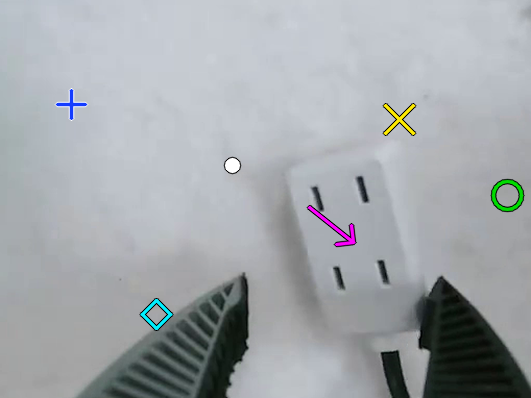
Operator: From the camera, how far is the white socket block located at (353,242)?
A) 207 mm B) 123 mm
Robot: B)
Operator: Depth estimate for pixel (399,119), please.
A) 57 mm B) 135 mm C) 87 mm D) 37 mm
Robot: B)
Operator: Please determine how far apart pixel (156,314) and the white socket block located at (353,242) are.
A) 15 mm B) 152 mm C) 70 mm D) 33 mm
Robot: C)
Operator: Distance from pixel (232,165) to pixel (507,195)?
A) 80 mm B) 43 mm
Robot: A)
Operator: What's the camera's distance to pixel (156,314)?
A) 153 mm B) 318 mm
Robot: A)
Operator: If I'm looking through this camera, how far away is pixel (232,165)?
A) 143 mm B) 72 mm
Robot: A)
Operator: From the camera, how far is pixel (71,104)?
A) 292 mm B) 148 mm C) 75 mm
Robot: B)
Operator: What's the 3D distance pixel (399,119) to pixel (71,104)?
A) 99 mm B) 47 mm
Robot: A)
